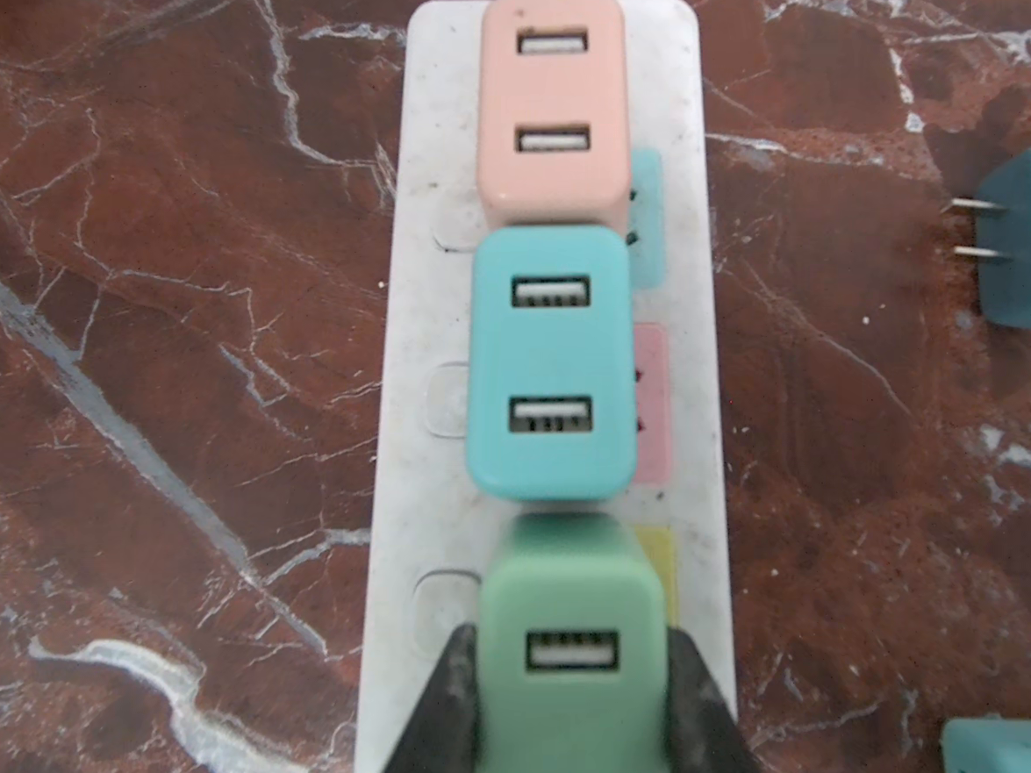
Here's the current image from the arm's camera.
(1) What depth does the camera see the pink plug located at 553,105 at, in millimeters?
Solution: 100
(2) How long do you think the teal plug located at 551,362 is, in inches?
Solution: 1.6
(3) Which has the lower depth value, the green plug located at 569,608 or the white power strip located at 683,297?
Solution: green plug
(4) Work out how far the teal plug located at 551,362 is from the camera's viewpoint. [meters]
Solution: 0.090
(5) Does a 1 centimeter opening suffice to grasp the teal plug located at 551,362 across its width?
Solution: nope
